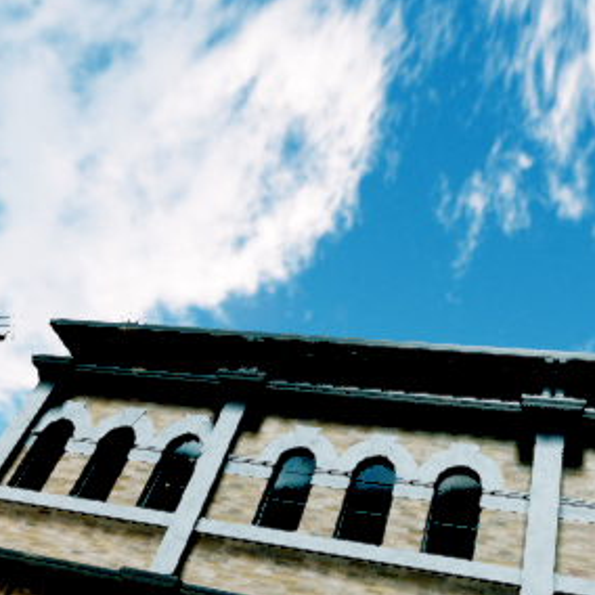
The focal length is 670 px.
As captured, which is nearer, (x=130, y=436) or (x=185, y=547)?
(x=185, y=547)

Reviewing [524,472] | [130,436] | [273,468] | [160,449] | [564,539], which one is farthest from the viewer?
[130,436]

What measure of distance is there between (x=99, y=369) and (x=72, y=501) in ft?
6.86

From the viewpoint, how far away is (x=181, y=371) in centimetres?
953

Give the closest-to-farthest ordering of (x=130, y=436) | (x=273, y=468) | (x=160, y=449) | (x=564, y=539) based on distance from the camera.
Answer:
1. (x=564, y=539)
2. (x=273, y=468)
3. (x=160, y=449)
4. (x=130, y=436)

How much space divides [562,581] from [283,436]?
365 cm

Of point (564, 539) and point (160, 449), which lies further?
point (160, 449)

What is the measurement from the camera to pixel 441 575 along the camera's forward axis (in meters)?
6.44

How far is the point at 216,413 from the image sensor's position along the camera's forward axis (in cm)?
881

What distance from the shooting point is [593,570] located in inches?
240

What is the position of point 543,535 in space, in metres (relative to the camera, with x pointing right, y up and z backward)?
(2.49, -2.46, -6.33)

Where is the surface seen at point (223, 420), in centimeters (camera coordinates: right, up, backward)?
(-92, -166, -849)

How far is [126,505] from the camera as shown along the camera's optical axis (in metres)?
8.04

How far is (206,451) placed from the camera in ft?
26.8

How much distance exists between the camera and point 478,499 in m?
7.15

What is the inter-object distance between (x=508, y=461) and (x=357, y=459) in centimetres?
174

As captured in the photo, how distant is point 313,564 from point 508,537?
81.9 inches

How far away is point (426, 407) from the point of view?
7.93 m

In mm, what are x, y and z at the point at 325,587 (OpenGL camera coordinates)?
(302, -3092, -6646)

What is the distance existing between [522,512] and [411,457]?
4.61ft

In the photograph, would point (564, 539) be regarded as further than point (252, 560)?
No

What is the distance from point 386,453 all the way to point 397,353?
1.39m

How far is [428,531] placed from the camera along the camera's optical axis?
23.0 feet
